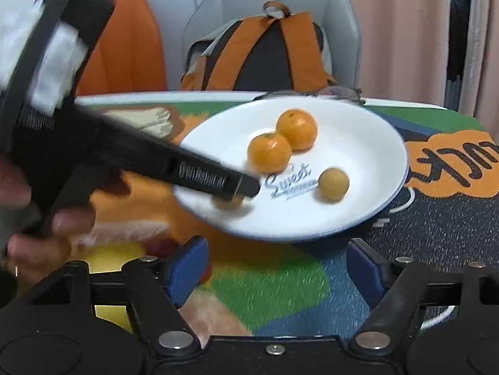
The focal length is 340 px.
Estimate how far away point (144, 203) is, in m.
0.304
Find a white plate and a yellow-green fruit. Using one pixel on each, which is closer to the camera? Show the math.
White plate: at (356, 142), depth ~ 32.2 cm
Yellow-green fruit: at (334, 183), depth ~ 26.7 cm
Depths: 26.7 < 32.2
Closer: yellow-green fruit
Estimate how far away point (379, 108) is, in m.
0.422
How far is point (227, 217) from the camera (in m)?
0.249
